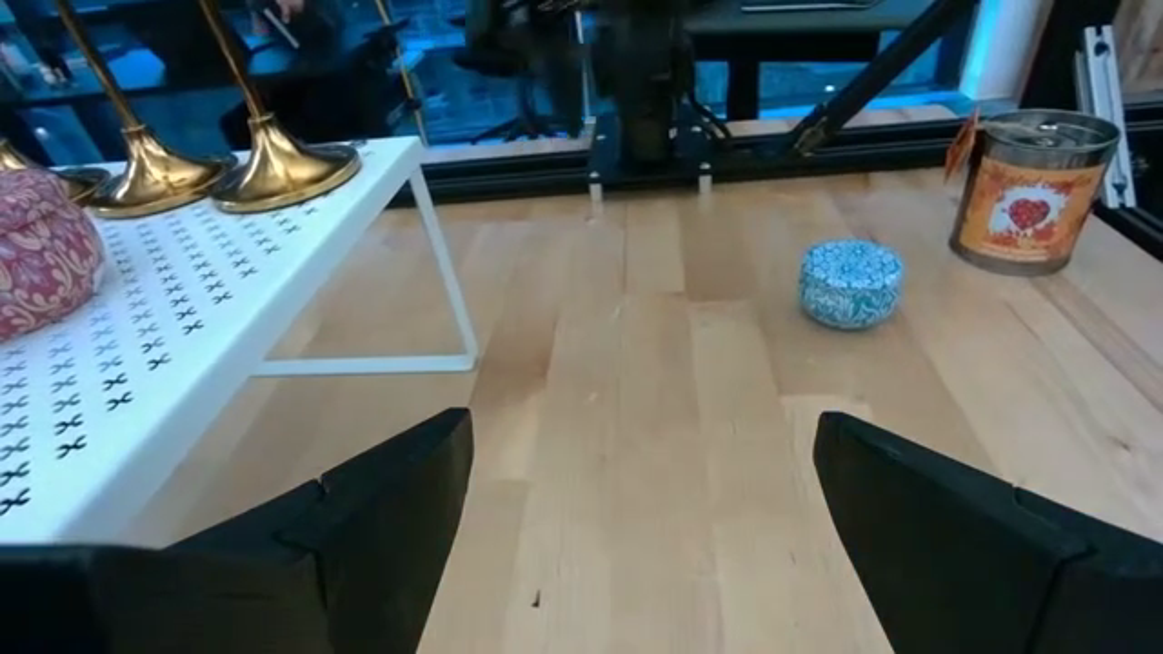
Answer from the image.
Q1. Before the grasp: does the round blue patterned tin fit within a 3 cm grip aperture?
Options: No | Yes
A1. No

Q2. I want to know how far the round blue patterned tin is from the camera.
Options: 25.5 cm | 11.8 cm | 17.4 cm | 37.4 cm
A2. 37.4 cm

